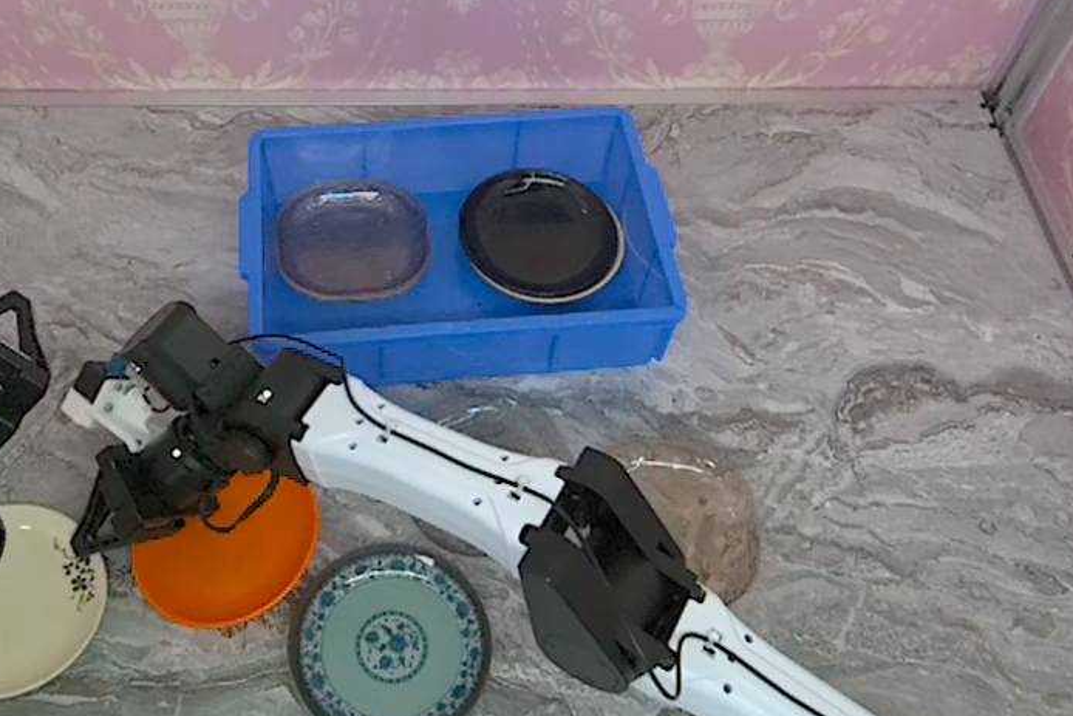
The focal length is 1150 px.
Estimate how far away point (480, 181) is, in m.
1.12
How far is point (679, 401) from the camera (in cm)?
100.5
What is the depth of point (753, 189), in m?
1.17
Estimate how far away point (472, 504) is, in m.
0.69
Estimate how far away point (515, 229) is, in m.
1.09
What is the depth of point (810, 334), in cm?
104.8
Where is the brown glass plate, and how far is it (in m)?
(711, 517), 0.935 m
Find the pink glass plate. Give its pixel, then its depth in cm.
(357, 240), 109.2 cm
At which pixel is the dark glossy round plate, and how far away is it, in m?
(538, 238), 1.081 m
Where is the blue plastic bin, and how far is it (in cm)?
(424, 252), 106.9 cm
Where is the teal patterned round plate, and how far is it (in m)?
(390, 647), 0.867 m
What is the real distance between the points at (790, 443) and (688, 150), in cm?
33.8
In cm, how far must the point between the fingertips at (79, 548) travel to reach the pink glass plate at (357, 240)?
36.8
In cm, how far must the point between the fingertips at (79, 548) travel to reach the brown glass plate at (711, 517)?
50.9
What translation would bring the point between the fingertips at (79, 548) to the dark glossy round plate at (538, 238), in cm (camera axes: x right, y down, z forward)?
38.5, -24.1, 16.8
